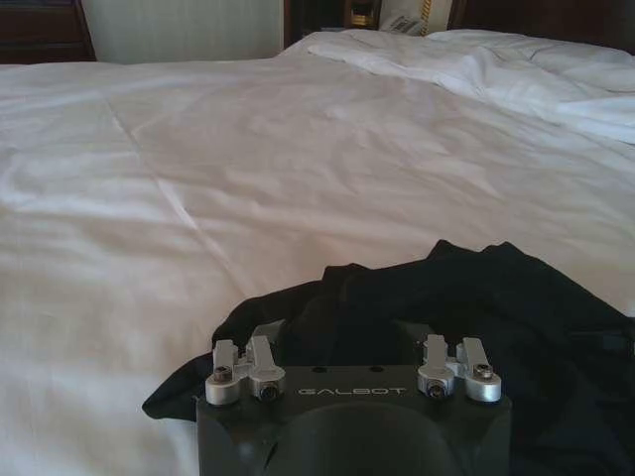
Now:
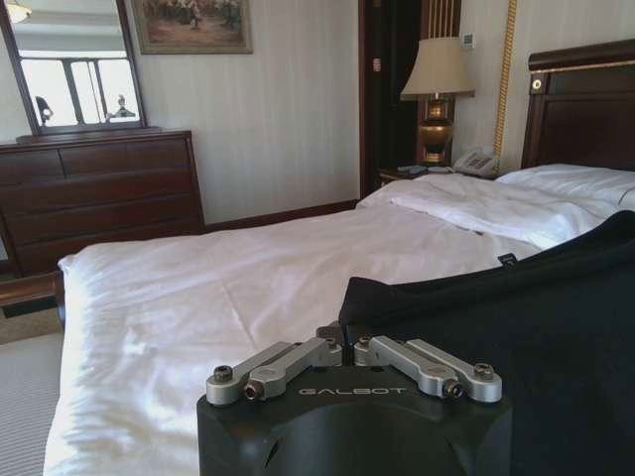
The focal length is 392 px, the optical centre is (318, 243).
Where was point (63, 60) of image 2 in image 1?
out of view
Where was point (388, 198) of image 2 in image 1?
[305, 48]
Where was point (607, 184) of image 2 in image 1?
[520, 45]
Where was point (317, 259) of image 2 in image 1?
[217, 85]
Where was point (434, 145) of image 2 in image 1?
[361, 4]
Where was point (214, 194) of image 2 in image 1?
[114, 54]
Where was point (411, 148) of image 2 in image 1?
[339, 12]
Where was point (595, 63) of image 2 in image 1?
out of view
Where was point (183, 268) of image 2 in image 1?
[56, 86]
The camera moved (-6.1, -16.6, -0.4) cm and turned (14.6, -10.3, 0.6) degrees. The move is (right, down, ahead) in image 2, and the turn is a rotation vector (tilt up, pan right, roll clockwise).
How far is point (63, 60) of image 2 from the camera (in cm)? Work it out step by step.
Match in image 1: out of view, so can't triangulate
Estimated depth ~ 246.5 cm
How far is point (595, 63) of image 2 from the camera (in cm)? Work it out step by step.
Match in image 1: out of view, so can't triangulate
Estimated depth ~ 167.1 cm
